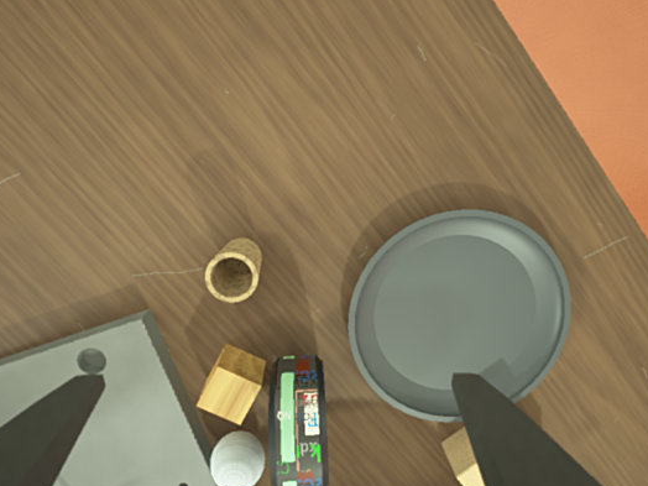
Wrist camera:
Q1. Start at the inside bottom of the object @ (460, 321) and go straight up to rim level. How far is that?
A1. 0.01 m

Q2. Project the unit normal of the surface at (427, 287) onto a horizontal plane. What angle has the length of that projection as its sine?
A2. 0 deg

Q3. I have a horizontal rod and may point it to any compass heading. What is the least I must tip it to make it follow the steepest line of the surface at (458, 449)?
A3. 90 deg

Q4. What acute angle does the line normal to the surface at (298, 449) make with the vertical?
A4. 16 deg

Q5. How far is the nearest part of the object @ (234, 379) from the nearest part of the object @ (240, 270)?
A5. 0.05 m

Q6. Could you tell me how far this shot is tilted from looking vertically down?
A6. 15 deg

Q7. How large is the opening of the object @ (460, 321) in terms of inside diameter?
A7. 0.16 m

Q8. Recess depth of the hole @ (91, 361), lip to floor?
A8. 0.01 m

